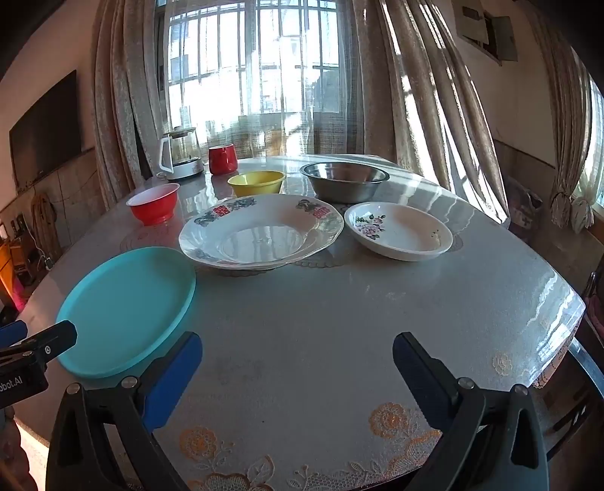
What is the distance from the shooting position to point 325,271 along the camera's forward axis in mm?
250

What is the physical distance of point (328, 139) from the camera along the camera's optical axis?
1083mm

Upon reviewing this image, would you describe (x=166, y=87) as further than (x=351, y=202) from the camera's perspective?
Yes

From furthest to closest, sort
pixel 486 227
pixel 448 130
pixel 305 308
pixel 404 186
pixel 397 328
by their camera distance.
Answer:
pixel 448 130, pixel 404 186, pixel 486 227, pixel 305 308, pixel 397 328

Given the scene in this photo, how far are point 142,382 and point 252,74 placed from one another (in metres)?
1.308

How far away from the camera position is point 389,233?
30.9cm

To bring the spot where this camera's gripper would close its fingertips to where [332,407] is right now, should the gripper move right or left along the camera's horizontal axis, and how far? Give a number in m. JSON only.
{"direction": "right", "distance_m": 0.022}

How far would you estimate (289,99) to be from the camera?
0.956 metres

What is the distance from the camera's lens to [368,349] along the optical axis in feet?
0.549

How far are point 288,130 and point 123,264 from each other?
1.035m

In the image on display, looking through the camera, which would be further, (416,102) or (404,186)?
(416,102)

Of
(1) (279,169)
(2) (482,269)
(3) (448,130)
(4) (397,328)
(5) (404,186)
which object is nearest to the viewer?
(4) (397,328)

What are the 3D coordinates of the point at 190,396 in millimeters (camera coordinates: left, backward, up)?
(76, -134, -96)

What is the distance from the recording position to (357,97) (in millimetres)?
924

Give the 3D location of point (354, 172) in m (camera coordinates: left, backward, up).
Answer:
(-0.124, -0.458, 0.195)

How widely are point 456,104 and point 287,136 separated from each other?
922 millimetres

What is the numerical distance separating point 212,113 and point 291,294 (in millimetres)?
1173

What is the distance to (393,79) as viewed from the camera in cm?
75.6

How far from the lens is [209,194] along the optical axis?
493mm

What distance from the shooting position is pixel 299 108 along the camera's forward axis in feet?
3.229

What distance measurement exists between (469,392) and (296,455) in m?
0.106

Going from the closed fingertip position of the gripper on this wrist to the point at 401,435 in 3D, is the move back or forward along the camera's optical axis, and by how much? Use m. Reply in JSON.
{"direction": "back", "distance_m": 0.021}

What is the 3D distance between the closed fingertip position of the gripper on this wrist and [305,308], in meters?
0.078

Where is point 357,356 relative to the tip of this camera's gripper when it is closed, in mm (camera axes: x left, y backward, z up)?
(-46, -34, -35)

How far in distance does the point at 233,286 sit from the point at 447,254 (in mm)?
278

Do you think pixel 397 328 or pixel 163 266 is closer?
pixel 397 328

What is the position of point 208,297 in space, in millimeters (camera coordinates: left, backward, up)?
(88, -219, -35)
